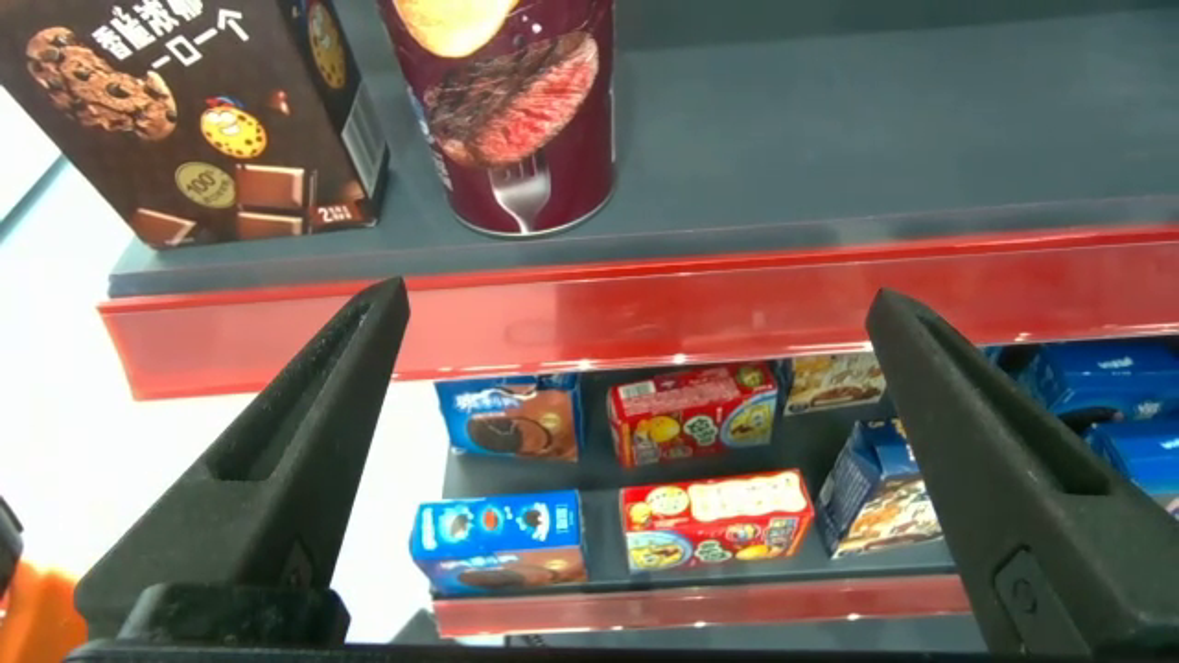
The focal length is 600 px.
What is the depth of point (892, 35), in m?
0.284
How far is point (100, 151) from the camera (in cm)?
19.0
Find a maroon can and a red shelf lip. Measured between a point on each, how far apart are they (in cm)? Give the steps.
Maroon can: pixel (505, 61), depth ~ 16.9 cm
Red shelf lip: pixel (918, 595), depth ~ 52.2 cm
Offset in the image plane ~ 43.6 cm
Depth offset = 52.2 - 16.9 = 35.3 cm
Distance = sqrt(offset in the image plane**2 + depth offset**2) = sqrt(43.6**2 + 35.3**2) = 56.1 cm
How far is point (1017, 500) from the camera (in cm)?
8.1
